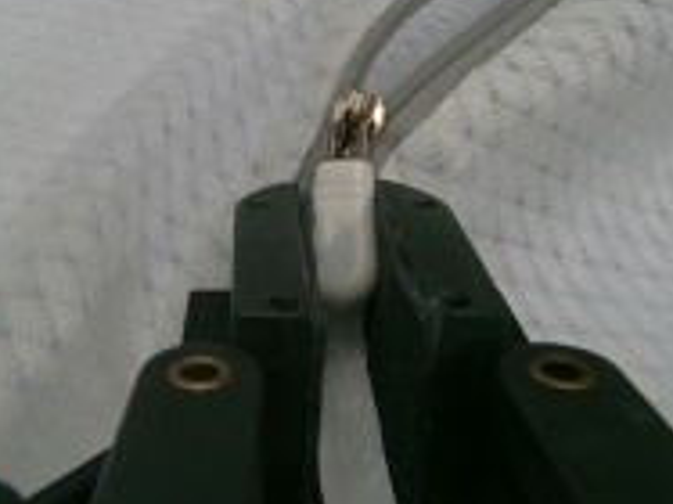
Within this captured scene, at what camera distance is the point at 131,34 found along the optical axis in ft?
0.57

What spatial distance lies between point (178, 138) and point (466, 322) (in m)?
0.09

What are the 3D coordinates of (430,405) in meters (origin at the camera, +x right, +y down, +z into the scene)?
(0.009, 0.015, 0.078)

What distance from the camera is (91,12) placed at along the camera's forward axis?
0.17m

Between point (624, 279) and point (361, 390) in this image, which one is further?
point (624, 279)

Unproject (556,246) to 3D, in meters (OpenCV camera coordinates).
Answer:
(0.039, -0.001, 0.146)

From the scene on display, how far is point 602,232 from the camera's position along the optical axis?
15.2 cm

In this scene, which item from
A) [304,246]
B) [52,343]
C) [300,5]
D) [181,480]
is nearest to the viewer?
[181,480]

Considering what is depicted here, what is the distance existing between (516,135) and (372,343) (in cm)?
6.4

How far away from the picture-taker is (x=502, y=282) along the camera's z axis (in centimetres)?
13.8

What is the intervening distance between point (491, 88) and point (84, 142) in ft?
0.26

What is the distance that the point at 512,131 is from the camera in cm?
14.4

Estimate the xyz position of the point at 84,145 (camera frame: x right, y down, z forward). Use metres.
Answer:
(-0.051, -0.021, 0.153)

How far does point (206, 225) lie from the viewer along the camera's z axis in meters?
0.14

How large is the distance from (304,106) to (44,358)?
0.07 metres

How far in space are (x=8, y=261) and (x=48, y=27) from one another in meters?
0.06

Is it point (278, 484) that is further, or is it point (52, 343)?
point (52, 343)

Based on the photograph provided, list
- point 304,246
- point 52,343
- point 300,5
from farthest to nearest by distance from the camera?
point 300,5 > point 52,343 > point 304,246

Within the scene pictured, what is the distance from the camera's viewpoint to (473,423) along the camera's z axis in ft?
0.26

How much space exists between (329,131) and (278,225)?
36 millimetres

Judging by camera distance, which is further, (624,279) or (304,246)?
(624,279)

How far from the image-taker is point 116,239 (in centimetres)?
12.9

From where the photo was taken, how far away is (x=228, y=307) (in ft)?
0.29
